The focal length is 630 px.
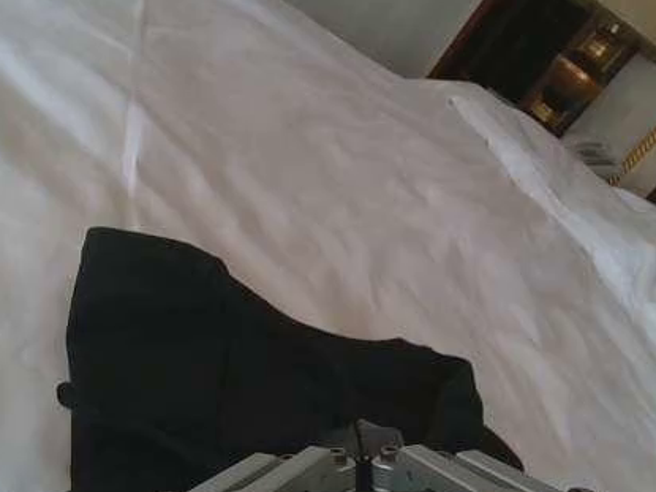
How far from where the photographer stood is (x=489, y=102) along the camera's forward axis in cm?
160.6

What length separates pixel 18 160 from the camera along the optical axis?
383 millimetres

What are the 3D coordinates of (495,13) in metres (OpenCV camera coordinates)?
(0.894, -1.235, 3.440)

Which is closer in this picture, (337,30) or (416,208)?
(416,208)

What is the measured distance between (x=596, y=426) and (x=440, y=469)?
493 millimetres

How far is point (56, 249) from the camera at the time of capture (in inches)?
13.05

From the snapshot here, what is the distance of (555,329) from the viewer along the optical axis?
691mm

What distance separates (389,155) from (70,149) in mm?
490

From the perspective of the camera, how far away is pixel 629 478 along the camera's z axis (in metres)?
0.549

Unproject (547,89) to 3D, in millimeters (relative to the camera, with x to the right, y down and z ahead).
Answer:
(833, -590, 2427)

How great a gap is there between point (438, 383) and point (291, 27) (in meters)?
0.828

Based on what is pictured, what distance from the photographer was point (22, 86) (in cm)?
46.3

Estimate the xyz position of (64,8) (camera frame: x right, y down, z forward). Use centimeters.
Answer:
(-24.5, -21.9, 59.3)

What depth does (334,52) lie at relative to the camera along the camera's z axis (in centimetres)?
117.0

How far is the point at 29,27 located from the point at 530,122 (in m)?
1.452

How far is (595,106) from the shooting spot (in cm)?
256.5

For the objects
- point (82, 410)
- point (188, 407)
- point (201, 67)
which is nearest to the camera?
point (82, 410)

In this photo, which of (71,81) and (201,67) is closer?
(71,81)

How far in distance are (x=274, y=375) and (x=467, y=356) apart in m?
0.246

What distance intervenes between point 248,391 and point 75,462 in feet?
0.322

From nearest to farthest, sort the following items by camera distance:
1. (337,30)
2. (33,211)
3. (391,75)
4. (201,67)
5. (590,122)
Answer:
(33,211)
(201,67)
(391,75)
(590,122)
(337,30)

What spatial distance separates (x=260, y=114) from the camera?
676mm

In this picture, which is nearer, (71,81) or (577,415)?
(71,81)
